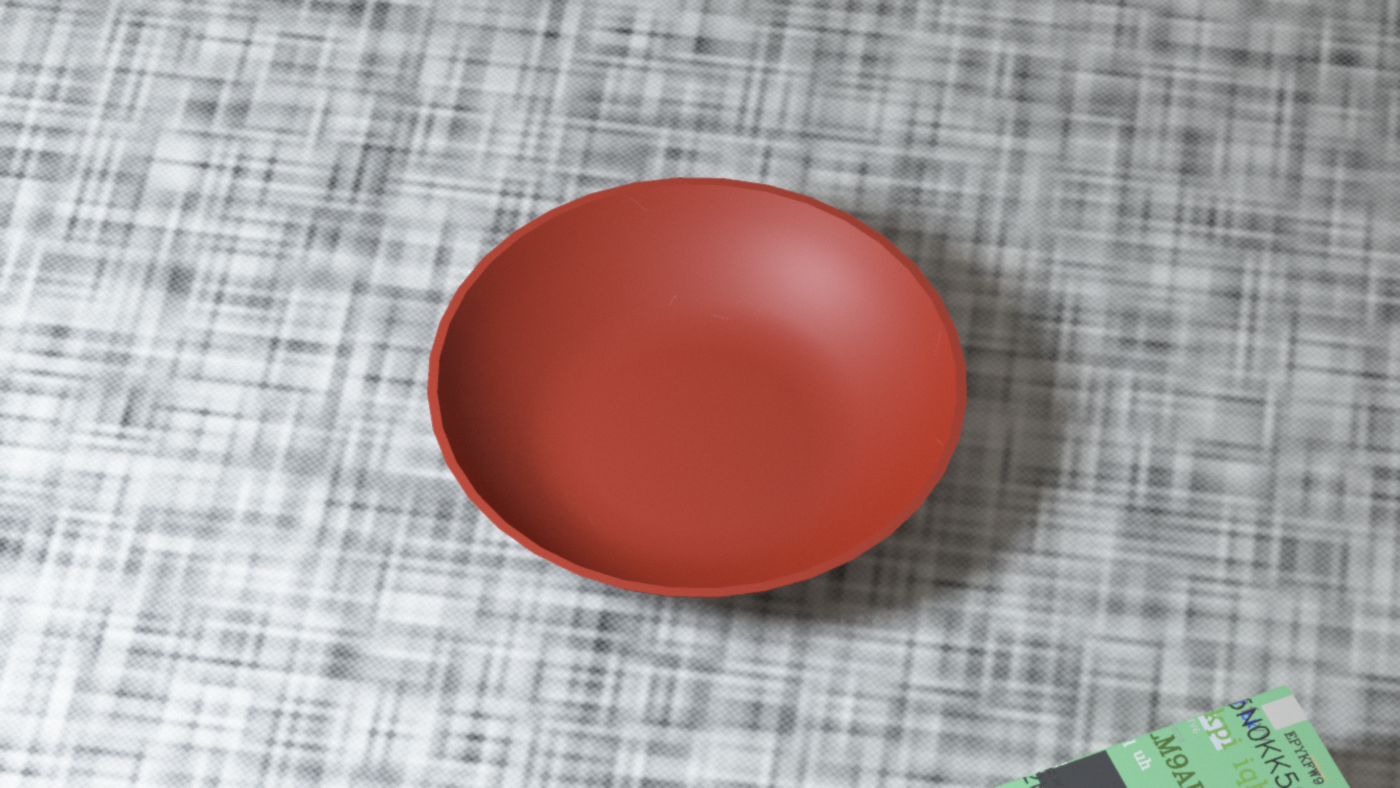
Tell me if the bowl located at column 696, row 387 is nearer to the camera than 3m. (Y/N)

Y

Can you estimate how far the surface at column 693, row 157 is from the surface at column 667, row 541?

0.15m

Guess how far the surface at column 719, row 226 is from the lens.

1.44m

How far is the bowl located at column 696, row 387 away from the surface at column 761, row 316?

0.03m

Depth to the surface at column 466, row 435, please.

1.39m

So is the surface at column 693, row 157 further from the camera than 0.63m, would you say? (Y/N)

Y

